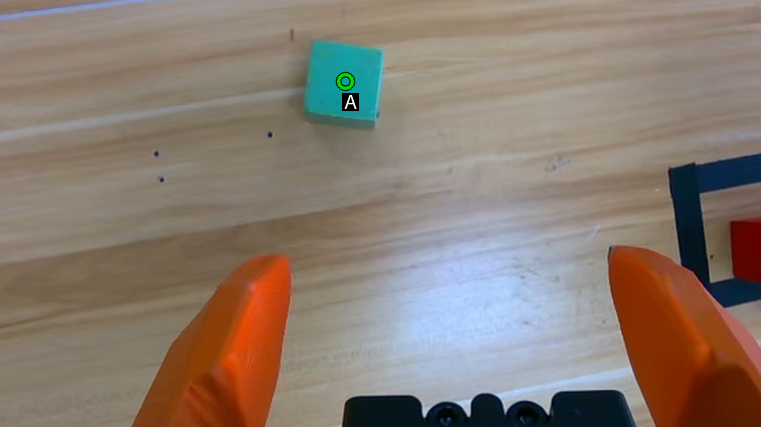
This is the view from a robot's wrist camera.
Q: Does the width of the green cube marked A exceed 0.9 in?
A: Yes
